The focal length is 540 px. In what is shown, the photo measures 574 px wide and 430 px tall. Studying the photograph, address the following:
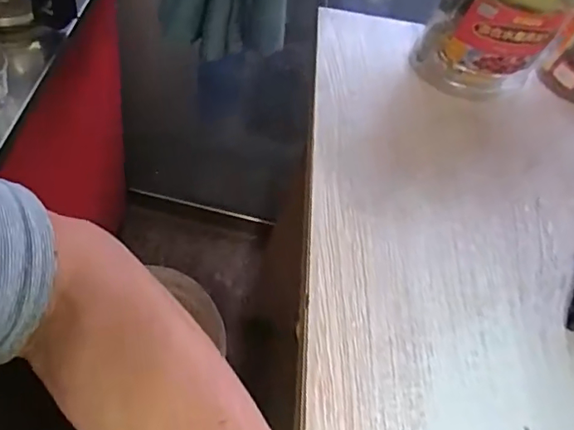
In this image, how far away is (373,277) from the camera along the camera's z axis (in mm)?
423

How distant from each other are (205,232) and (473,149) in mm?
852

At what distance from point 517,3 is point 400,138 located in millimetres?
150

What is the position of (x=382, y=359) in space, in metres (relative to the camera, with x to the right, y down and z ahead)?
(0.063, 0.097, 0.390)

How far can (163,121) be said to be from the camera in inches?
41.83

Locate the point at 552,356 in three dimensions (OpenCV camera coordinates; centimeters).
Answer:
(18.5, 9.8, 41.9)

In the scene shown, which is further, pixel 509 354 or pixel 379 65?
pixel 379 65

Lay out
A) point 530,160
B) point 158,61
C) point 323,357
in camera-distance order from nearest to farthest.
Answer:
point 323,357
point 530,160
point 158,61

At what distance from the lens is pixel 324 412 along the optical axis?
36.1 cm

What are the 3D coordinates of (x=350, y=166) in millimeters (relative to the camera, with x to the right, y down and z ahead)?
(54, -44, 484)

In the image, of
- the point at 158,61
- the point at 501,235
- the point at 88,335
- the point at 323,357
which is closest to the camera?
the point at 88,335

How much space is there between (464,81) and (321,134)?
0.166 meters

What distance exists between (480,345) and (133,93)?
2.519ft

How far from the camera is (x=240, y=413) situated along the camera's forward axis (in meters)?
0.294

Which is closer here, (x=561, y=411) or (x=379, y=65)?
(x=561, y=411)

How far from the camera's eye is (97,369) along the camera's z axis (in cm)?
27.1

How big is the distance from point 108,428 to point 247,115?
0.920m

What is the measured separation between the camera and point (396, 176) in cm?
49.1

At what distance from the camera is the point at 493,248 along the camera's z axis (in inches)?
18.13

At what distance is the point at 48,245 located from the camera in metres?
0.267

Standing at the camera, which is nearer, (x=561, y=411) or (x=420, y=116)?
(x=561, y=411)

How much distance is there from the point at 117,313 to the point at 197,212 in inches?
38.64

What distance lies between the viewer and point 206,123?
1108mm
